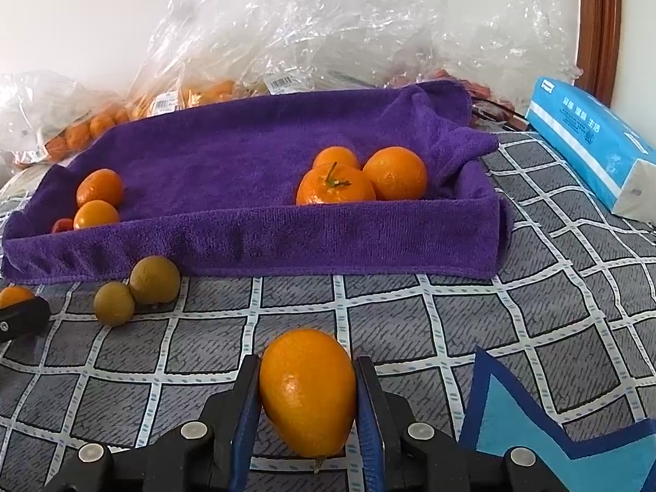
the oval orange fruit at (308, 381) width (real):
28 mm
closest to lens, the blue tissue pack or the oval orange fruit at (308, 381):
The oval orange fruit
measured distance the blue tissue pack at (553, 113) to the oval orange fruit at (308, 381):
322 mm
